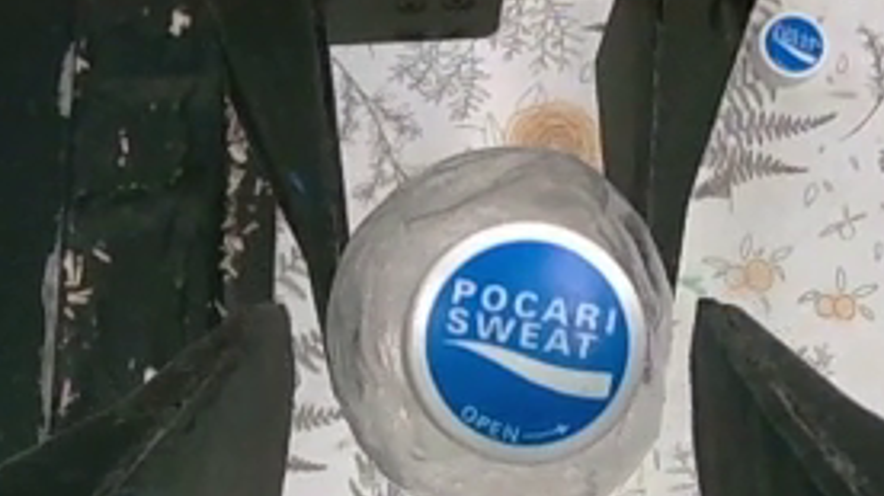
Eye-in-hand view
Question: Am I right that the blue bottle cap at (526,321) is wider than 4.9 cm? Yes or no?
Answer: No

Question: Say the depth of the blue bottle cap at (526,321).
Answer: Maybe 5.8 in.

